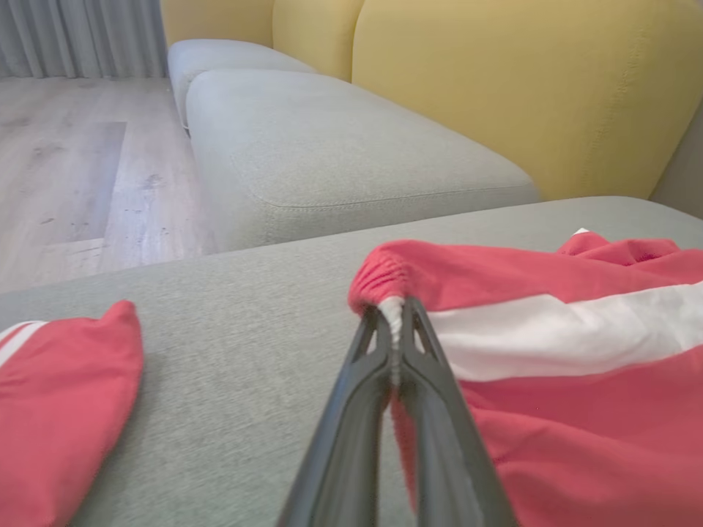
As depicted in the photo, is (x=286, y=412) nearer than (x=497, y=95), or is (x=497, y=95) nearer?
(x=286, y=412)

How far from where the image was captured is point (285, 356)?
0.676 feet

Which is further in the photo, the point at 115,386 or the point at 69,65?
the point at 69,65

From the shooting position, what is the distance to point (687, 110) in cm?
63.5

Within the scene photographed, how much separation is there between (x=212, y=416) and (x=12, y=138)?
209.4cm

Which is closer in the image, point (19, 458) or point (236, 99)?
point (19, 458)

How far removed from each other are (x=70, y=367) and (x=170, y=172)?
4.717 feet

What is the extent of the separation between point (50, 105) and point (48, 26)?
102.0cm

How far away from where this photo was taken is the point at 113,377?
6.72 inches

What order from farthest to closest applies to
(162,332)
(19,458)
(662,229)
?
(662,229) → (162,332) → (19,458)

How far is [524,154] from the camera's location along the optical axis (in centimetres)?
74.4

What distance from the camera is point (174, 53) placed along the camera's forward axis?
195.8cm

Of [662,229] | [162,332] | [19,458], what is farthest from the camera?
[662,229]

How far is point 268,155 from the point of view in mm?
591

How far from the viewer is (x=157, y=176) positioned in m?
1.404

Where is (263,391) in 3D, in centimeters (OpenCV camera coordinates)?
(-4.5, 6.6, 18.6)

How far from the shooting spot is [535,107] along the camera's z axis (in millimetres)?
706

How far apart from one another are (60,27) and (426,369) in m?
3.684

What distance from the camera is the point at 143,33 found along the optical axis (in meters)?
2.864

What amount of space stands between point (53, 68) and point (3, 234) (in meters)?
2.489

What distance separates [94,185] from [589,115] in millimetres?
1472

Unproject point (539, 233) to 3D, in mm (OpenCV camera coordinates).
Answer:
(201, -33, 364)

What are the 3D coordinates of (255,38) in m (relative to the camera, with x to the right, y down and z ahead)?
(-0.596, -1.418, 2.361)
